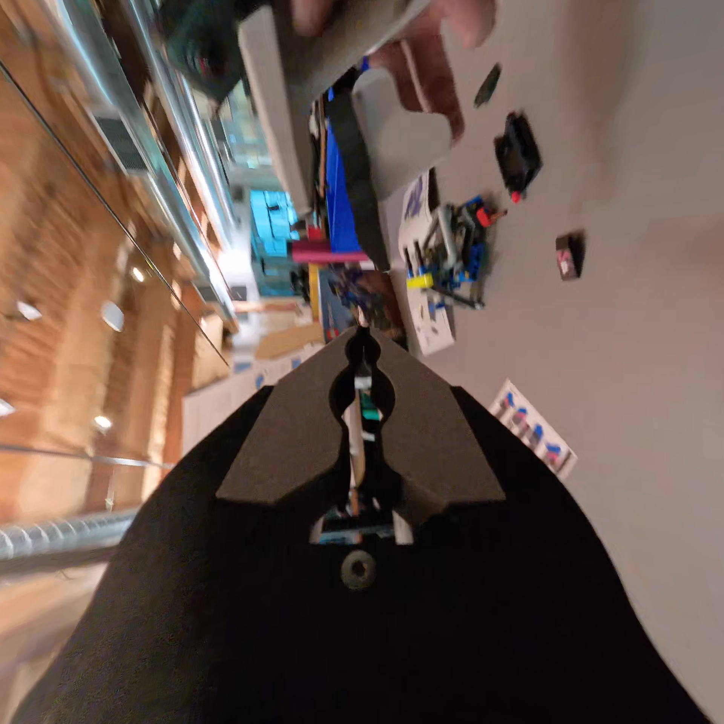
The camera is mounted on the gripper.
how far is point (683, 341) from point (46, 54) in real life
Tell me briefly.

5.06 meters

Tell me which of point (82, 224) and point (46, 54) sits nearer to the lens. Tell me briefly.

point (46, 54)

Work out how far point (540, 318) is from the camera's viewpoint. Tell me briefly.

It's roughly 0.22 meters from the lens.

